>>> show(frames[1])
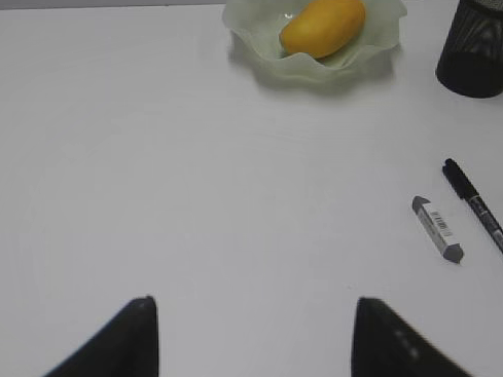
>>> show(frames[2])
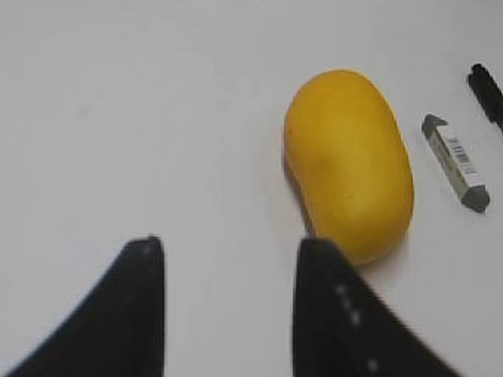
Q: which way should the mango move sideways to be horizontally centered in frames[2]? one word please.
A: Left.
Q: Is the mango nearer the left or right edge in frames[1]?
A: Right.
